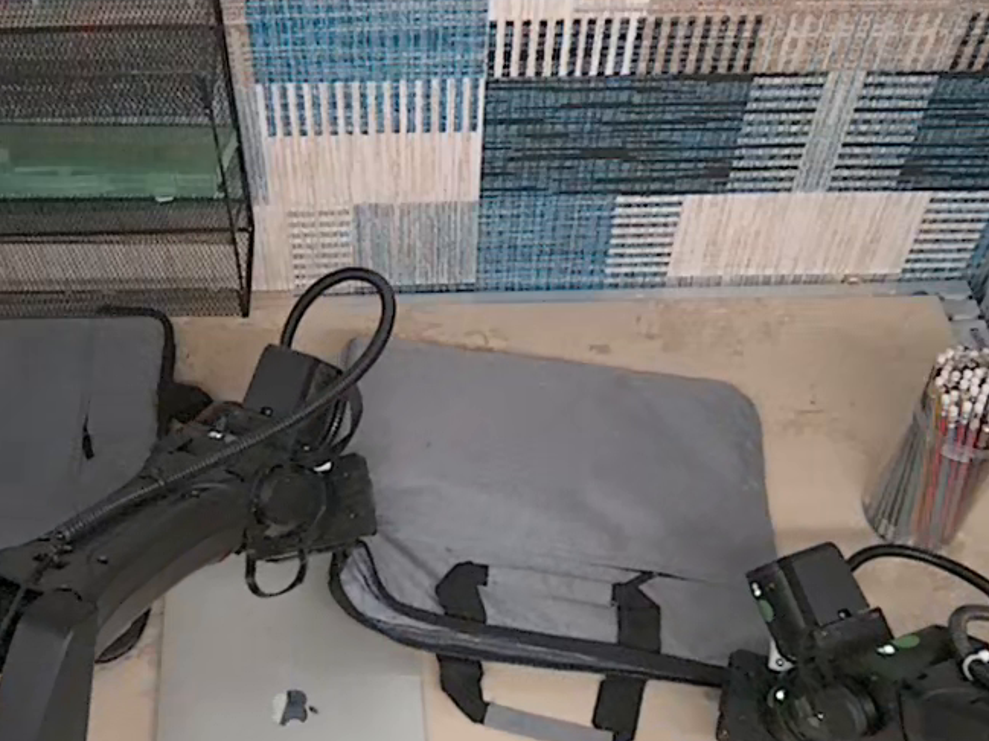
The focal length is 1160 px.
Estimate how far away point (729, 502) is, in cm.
104.3
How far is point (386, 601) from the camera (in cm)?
94.3
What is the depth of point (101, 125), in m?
1.096
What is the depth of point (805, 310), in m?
1.236
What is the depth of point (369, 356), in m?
0.748
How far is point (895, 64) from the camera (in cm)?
107.0
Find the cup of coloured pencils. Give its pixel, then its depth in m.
(976, 407), 0.902 m
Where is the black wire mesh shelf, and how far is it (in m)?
(12, 150), 0.997 m
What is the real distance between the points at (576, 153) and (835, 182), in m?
0.274
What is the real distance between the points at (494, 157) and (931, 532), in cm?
53.4
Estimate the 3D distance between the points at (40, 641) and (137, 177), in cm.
53.2
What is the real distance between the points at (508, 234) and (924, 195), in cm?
42.6
